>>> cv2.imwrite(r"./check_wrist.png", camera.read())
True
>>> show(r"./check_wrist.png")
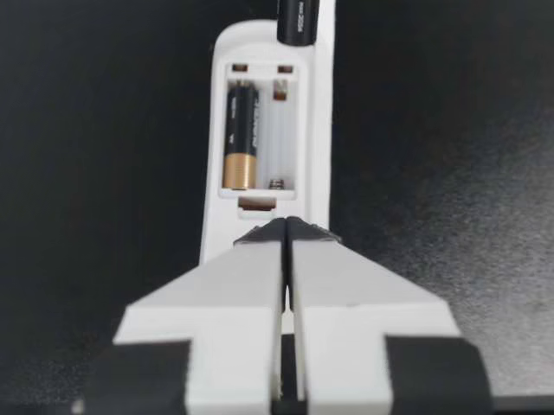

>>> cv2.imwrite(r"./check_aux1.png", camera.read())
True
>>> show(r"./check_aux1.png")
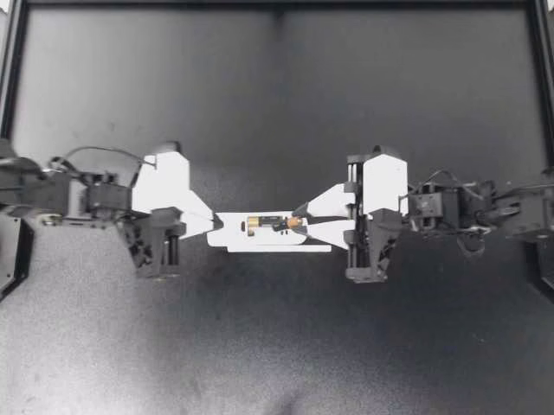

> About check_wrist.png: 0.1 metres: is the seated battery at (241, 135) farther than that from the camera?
Yes.
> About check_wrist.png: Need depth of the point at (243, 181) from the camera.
0.229 metres.
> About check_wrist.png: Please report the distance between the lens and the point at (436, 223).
0.253 metres.
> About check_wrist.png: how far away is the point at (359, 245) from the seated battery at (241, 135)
0.073 metres.
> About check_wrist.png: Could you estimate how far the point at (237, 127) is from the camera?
0.232 metres.
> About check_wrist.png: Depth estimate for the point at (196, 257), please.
0.247 metres.
